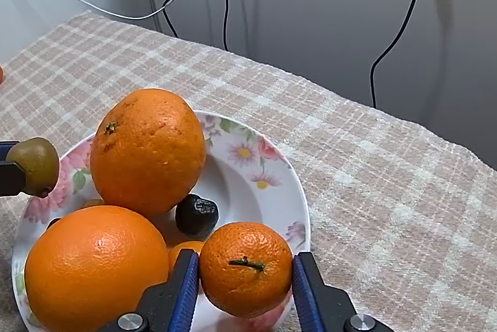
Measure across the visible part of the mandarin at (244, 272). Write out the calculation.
Real span ≈ 3.7 cm
Edge pixels: (243, 319), (247, 222)
Span in the image = √((247 - 243)² + (319 - 222)²) = 97 px
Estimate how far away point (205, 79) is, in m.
0.303
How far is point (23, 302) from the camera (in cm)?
14.3
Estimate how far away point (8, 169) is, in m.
0.140
